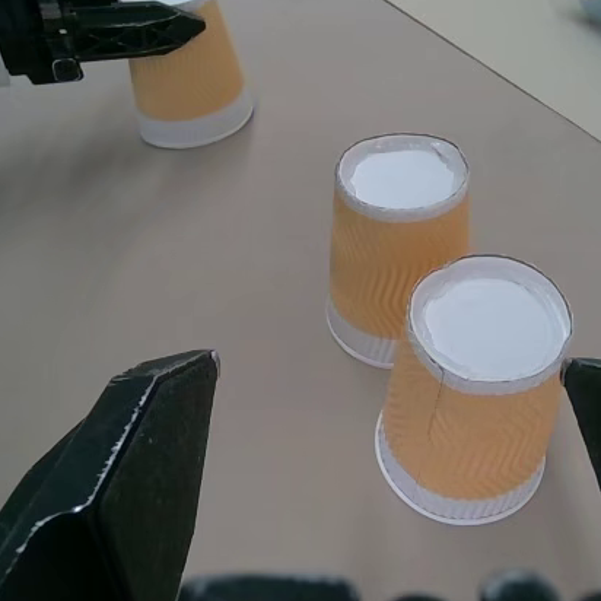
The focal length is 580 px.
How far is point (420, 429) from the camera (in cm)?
20.1
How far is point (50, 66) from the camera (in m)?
0.321
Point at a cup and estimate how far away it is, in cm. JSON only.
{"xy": [464, 428], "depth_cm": 18.7}
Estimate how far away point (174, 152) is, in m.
0.383
